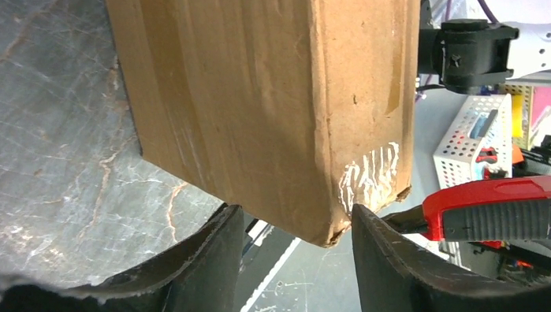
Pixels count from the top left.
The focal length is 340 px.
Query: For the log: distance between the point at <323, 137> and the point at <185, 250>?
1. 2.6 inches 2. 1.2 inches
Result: 1
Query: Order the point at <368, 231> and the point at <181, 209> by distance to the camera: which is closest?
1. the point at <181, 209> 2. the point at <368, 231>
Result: 2
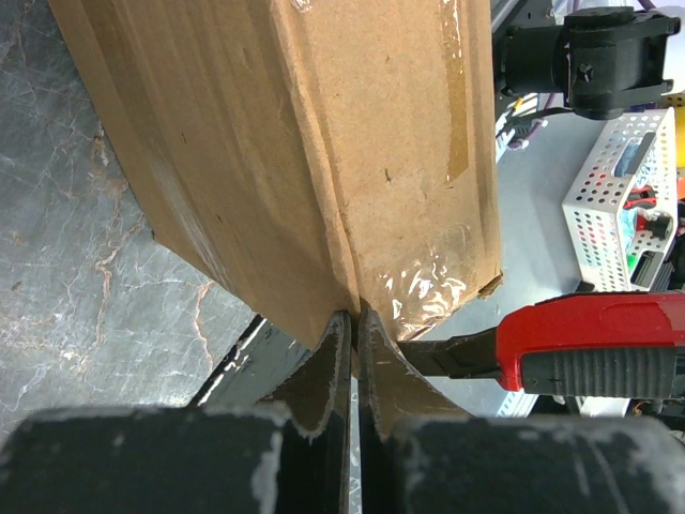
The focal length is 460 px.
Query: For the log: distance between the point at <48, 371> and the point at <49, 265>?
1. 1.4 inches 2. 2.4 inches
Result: 2
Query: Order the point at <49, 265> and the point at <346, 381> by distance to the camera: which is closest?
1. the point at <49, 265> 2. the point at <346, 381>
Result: 2
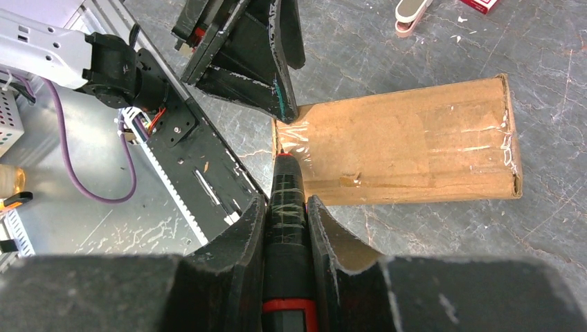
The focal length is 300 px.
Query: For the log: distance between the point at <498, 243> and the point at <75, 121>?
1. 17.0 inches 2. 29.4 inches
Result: 2
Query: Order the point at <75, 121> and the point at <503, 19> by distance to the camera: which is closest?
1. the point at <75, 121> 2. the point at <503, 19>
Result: 2
